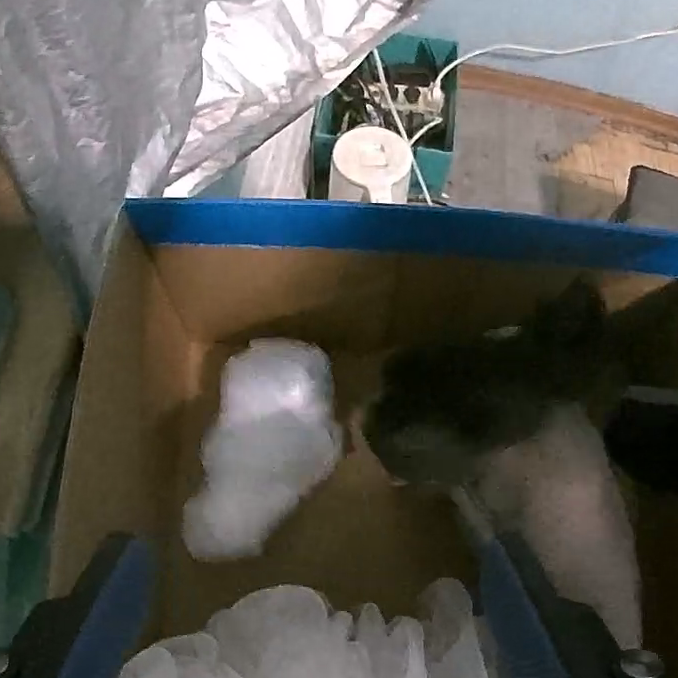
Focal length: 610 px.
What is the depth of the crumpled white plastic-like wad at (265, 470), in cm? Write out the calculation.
Real size ~ 8.8 cm
Edges: (243, 556), (300, 341)
Size in the image = sqrt((300 - 243)**2 + (556 - 341)**2) = 222 px
Distance = focal length * real size / size in the image = 610 * 8.8 / 222 = 24.2 cm
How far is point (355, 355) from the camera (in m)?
0.285
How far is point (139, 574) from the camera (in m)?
0.108
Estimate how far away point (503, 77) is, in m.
1.201
